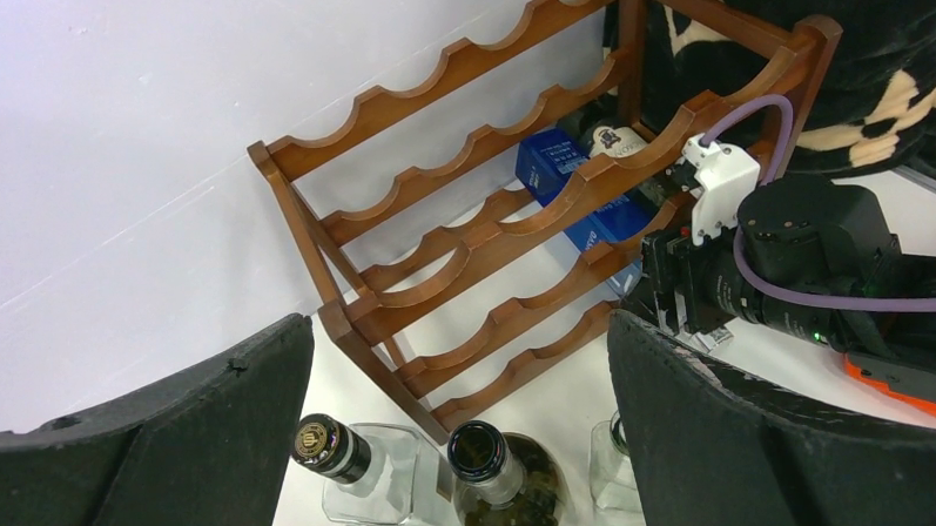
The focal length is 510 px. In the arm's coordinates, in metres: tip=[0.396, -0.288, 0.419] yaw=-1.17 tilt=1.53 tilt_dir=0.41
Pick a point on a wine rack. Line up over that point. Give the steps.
Wine rack: at (489, 241)
Going straight down, the gripper lands at: (538, 483)
Gap right in the image ~ -0.012 m
Gap up in the image ~ 0.140 m
Image right, in the arm's axes = (cos(yaw), sin(yaw)) = (cos(-1.17), sin(-1.17)) = (0.390, -0.921)
Image up, in the arm's axes = (-sin(yaw), cos(yaw)) = (0.921, 0.390)
Move = gap right * image right + gap up * image up = -0.012 * (0.390, -0.921) + 0.140 * (0.921, 0.390) = (0.124, 0.066) m
Target = tip + move = (0.396, -0.288) + (0.124, 0.066) = (0.520, -0.222) m
Distance to move = sqrt(0.124**2 + 0.066**2) = 0.140 m
Lined up before the move (within 0.02 m)? 0.140 >= 0.02, so no
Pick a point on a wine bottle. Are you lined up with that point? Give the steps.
Wine bottle: at (492, 457)
Going straight down, the gripper lands at: (538, 483)
Gap right in the image ~ -0.012 m
Gap up in the image ~ -0.006 m, after correcting for the viewing angle (in raw pixels, the point is above the landing spot)
Image right, in the arm's axes = (cos(yaw), sin(yaw)) = (cos(-1.17), sin(-1.17)) = (0.390, -0.921)
Image up, in the arm's axes = (-sin(yaw), cos(yaw)) = (0.921, 0.390)
Move = gap right * image right + gap up * image up = -0.012 * (0.390, -0.921) + (-0.006) * (0.921, 0.390) = (-0.010, 0.009) m
Target = tip + move = (0.396, -0.288) + (-0.010, 0.009) = (0.386, -0.279) m
Distance to move = sqrt((-0.010)**2 + 0.009**2) = 0.013 m
Lined up (within 0.02 m)? 0.013 < 0.02, so yes
